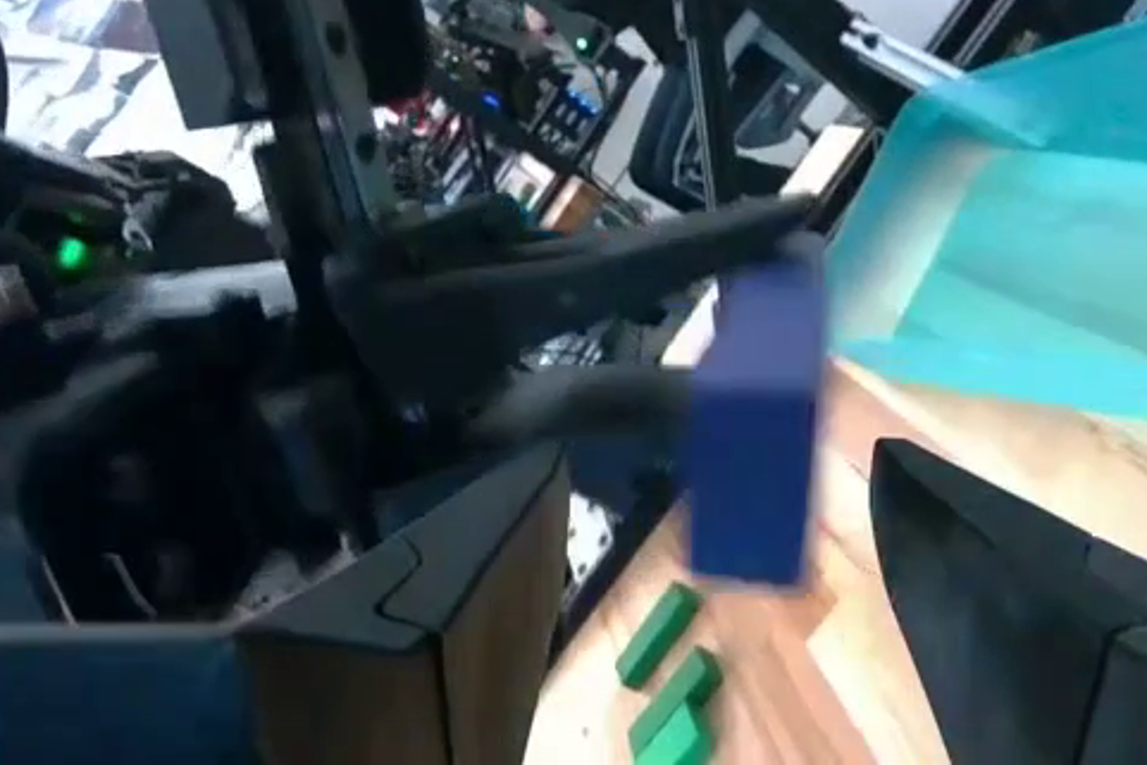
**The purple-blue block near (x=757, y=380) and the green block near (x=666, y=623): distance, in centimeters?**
46.8 cm

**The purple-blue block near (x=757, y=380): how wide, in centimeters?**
1.4 cm

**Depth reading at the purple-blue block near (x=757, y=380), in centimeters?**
8.8 cm

